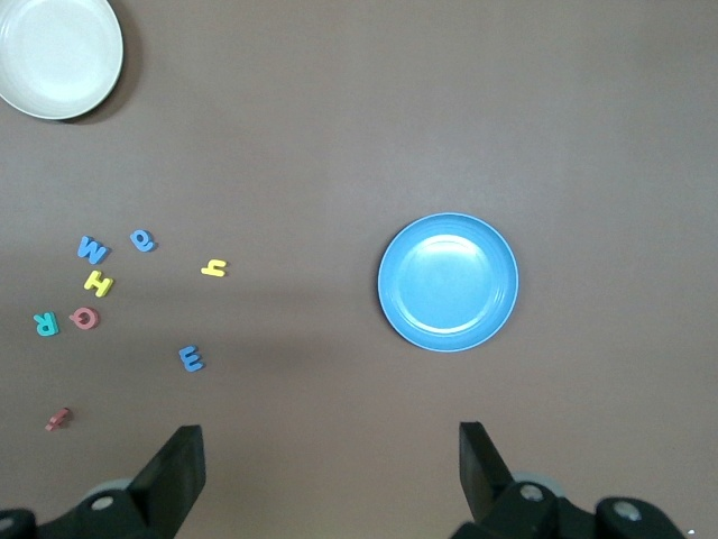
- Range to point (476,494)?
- ~129 mm
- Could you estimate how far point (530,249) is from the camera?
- ~625 mm
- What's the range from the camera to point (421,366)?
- ~644 mm
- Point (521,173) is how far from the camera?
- ~615 mm
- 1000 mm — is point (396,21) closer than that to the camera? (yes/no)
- yes
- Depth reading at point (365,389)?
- ~649 mm
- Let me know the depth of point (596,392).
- ~643 mm
